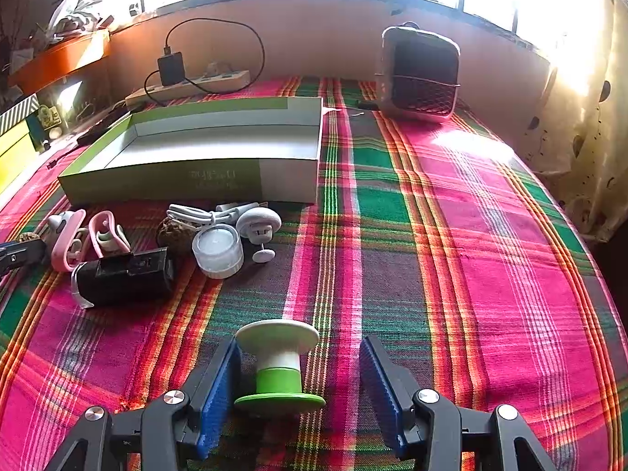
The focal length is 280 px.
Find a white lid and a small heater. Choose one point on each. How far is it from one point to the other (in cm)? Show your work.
White lid: at (217, 246), depth ≈ 14.7 cm
Small heater: at (420, 62), depth ≈ 25.3 cm
Offset in the image plane ≈ 31.3 cm
Depth offset = 25.3 - 14.7 = 10.6 cm
Straight-line distance = sqrt(offset in the image plane^2 + depth offset^2) = sqrt(31.3^2 + 10.6^2) = 33.0 cm
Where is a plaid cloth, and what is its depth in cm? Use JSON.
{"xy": [430, 244], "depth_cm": 17.0}
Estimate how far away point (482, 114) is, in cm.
46.8
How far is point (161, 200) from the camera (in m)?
0.200
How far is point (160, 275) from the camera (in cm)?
13.4
